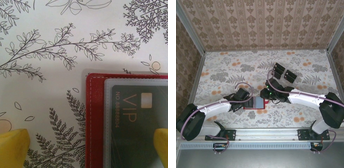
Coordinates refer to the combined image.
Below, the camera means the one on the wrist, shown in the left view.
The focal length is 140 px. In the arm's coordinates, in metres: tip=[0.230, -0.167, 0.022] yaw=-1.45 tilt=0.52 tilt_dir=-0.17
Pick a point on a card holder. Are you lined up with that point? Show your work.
Card holder: pixel (94, 115)
Spot straight below the gripper: (96, 133)
Offset right in the image ≈ -0.001 m
Offset up in the image ≈ 0.012 m
Image right, in the arm's axes = (cos(yaw), sin(yaw)) = (cos(-1.45), sin(-1.45)) = (0.121, -0.993)
Image up, in the arm's axes = (-sin(yaw), cos(yaw)) = (0.993, 0.121)
Move = offset right × image right + offset up × image up = -0.001 × (0.121, -0.993) + 0.012 × (0.993, 0.121) = (0.012, 0.002) m
New position = tip + move = (0.230, -0.167) + (0.012, 0.002) = (0.242, -0.165) m
Length of the move = √(0.012² + 0.002²) = 0.012 m
Lined up (within 0.02 m)? 0.012 < 0.02, so yes
